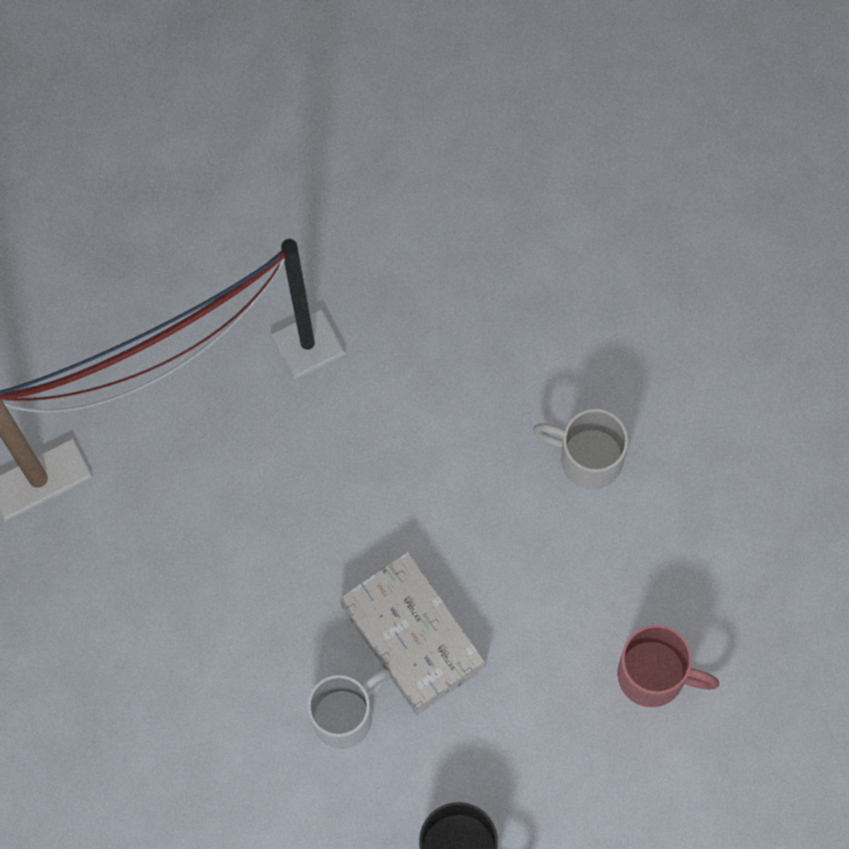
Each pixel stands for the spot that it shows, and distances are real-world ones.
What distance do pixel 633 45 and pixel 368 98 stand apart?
321 millimetres

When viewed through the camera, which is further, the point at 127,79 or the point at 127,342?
the point at 127,79

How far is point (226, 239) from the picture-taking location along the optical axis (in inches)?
148.61

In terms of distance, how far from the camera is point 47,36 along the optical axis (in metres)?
3.83

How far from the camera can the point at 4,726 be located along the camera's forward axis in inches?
143.69

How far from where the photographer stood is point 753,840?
11.847 ft

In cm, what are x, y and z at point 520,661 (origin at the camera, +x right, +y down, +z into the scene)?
(10.8, 27.0, 365.9)

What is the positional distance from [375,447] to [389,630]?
0.756ft

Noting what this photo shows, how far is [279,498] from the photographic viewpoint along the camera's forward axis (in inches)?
145.86

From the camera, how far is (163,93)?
381.6 centimetres

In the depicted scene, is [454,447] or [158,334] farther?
[454,447]

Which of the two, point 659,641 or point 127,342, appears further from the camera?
point 659,641

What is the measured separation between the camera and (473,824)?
142.30 inches

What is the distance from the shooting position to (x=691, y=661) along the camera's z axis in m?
3.55

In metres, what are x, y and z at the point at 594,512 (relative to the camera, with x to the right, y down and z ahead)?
(0.195, 0.101, 3.697)

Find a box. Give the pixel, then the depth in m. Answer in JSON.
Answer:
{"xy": [412, 633], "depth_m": 3.610}

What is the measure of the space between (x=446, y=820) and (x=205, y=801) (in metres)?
0.27

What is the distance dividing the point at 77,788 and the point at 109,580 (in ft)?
0.79
